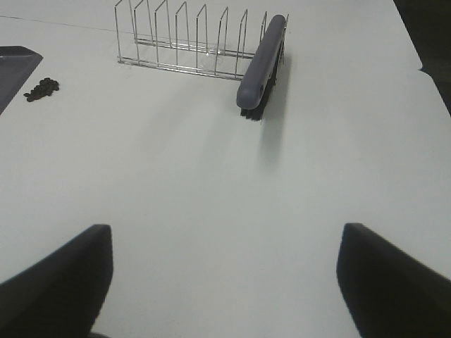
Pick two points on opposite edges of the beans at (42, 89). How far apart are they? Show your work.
True span ≈ 5.9 cm
Edges: (26, 100), (56, 81)
Span in the image = √((56 − 26)² + (100 − 81)²) = 36 px
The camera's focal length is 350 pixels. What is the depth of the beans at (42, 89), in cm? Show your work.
Depth = focal length × true span ÷ span in the image = 350 × 5.9 ÷ 36 = 57.4 cm
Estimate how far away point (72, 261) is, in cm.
9.1
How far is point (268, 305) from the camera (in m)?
0.364
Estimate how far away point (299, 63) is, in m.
0.701
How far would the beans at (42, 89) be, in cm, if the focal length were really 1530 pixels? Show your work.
Depth = focal length × true span ÷ span in the image = 1530 × 5.9 ÷ 36 = 250.8 cm
